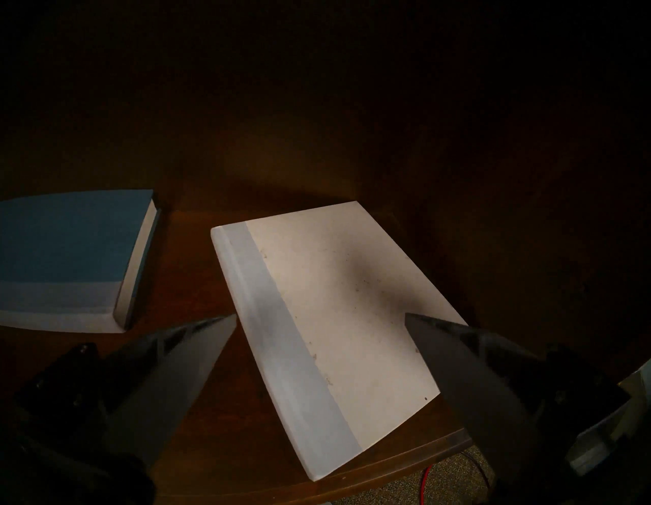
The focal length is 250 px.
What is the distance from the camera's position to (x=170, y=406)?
6.6cm

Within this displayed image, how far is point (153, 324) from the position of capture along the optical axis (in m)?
0.20

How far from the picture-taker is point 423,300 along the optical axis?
0.24m

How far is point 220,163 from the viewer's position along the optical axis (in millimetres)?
266

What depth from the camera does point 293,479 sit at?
0.14 m

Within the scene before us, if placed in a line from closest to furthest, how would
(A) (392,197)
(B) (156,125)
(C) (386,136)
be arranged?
(B) (156,125) → (C) (386,136) → (A) (392,197)

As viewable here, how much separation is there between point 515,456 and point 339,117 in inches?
11.38

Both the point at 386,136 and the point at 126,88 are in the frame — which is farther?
the point at 386,136

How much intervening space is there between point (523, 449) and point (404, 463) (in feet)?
0.57

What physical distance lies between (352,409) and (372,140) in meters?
0.27

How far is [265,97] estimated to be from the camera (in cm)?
22.7

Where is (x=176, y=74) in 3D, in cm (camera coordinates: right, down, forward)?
(-12.9, -15.8, 19.1)

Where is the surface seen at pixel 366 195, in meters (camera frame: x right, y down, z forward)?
(0.063, -0.077, 0.345)

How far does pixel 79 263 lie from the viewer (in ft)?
0.60

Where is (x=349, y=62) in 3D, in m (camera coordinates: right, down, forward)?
(0.027, -0.180, 0.218)

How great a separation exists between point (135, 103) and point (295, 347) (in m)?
0.26

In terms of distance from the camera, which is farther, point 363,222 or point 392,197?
point 392,197

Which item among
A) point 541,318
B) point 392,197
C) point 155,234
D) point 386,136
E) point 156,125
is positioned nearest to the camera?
point 541,318

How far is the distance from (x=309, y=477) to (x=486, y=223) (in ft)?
0.82

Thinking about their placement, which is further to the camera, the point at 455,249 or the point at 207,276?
the point at 455,249

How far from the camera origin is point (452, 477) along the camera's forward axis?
28.27 inches

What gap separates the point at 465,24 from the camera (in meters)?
0.18

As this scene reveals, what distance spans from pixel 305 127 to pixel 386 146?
0.344 feet
